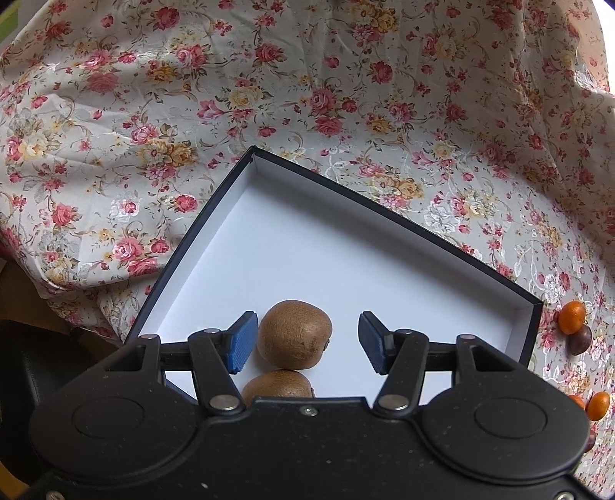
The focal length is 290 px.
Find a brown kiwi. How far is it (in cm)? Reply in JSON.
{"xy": [295, 330], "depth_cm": 19.1}
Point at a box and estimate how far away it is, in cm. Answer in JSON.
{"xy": [280, 231], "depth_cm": 25.8}
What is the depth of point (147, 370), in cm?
6.7
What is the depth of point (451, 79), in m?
0.260
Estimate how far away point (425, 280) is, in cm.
24.8
